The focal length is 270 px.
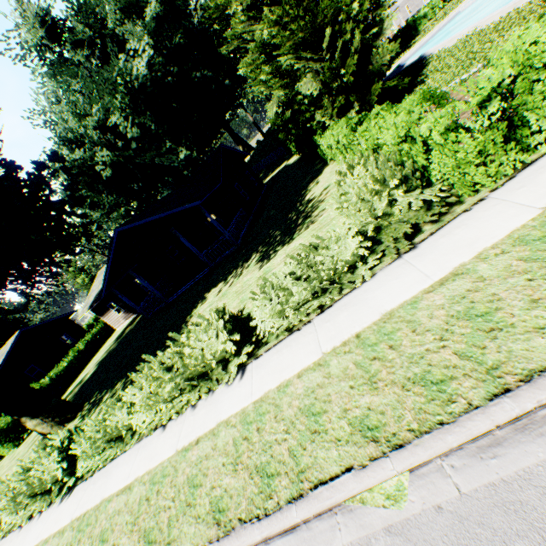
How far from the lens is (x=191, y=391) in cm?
695

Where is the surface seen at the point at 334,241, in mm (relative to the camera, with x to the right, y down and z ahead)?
(1328, -669, 5863)

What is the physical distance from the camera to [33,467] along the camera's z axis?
8812mm

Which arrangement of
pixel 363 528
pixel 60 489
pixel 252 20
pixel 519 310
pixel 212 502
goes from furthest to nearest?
pixel 252 20
pixel 60 489
pixel 212 502
pixel 519 310
pixel 363 528

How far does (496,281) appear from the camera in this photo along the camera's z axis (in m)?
3.68

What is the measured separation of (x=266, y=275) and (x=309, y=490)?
24.0ft

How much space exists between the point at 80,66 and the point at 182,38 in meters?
10.8

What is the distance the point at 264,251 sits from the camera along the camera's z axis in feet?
41.9

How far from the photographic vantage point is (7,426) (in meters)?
20.4

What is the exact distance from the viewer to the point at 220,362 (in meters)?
6.81

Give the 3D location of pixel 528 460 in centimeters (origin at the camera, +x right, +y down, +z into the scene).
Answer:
(226, 165, 241)

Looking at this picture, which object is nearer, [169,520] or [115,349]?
[169,520]

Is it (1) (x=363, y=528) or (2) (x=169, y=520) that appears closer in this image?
(1) (x=363, y=528)

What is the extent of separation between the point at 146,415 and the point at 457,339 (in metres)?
7.45

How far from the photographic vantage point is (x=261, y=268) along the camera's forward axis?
1124cm

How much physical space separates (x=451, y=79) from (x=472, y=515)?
48.4 ft

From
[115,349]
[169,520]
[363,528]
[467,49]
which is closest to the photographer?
[363,528]

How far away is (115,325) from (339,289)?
30121 mm

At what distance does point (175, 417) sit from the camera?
6785 mm

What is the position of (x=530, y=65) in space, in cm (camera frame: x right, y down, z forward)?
(396, -320, 420)

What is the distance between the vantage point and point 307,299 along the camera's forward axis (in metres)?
5.96

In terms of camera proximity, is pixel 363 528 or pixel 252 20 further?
pixel 252 20

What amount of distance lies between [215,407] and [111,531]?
9.93ft
